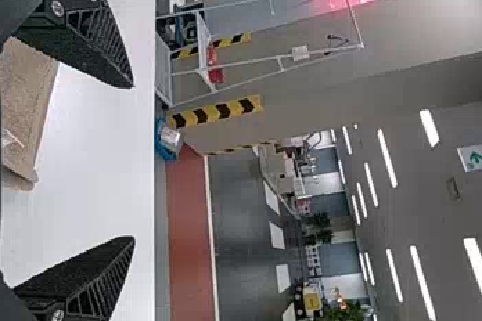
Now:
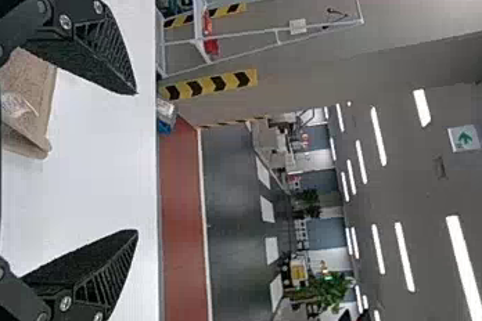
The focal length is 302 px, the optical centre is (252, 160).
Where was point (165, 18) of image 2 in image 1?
[172, 50]
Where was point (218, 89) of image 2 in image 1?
[222, 116]
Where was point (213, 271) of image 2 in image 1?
[223, 302]
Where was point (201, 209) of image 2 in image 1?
[209, 238]
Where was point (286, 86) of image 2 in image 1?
[290, 111]
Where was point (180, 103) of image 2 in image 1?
[186, 130]
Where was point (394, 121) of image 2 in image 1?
[401, 142]
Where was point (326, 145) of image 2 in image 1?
[334, 169]
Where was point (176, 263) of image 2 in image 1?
[184, 294]
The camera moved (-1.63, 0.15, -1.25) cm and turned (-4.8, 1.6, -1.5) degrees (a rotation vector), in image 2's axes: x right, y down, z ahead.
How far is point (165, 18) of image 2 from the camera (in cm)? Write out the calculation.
Match in image 1: (172, 50)
Lens distortion: small
With the camera's turn undone = (172, 50) rotated by (4.8, -1.6, 1.5) degrees = (163, 17)
Parallax in x = 163 - 165 = -2 px, too small to triangulate
Depth ~ 258.3 cm
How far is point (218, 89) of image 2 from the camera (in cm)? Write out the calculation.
Match in image 1: (222, 116)
Lens distortion: small
With the camera's turn undone = (222, 116) rotated by (4.8, -1.6, 1.5) degrees = (214, 89)
Parallax in x = 214 - 218 = -4 px, too small to triangulate
Depth ~ 237.5 cm
